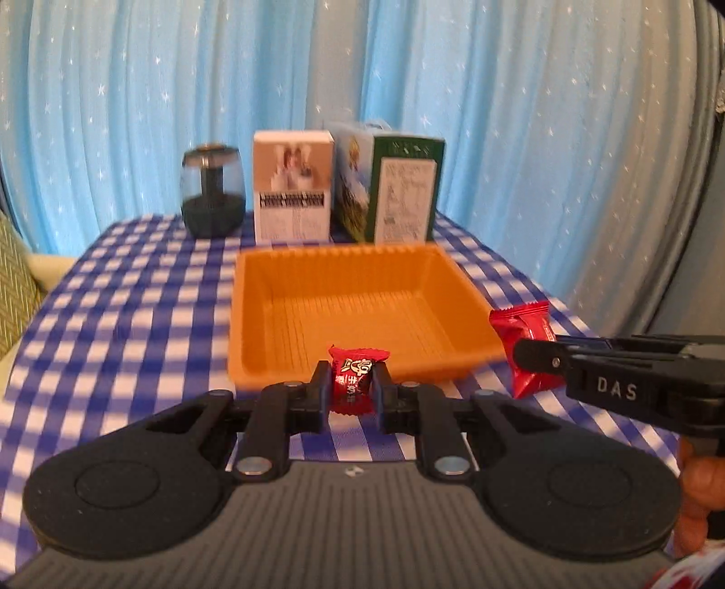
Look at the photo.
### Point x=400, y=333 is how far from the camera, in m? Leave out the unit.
0.406

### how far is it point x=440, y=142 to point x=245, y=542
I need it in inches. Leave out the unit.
21.4

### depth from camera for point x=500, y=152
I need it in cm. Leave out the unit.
79.1

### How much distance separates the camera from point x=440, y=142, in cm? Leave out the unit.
48.8

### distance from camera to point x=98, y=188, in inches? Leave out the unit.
31.4

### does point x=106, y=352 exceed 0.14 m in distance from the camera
yes

